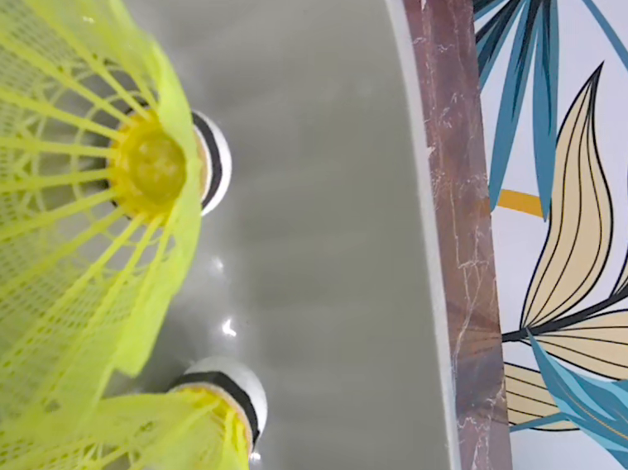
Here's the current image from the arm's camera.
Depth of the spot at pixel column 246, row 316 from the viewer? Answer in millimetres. 164
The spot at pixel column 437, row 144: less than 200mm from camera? no
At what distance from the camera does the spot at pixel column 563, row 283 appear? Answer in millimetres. 524
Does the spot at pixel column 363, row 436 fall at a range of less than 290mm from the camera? yes
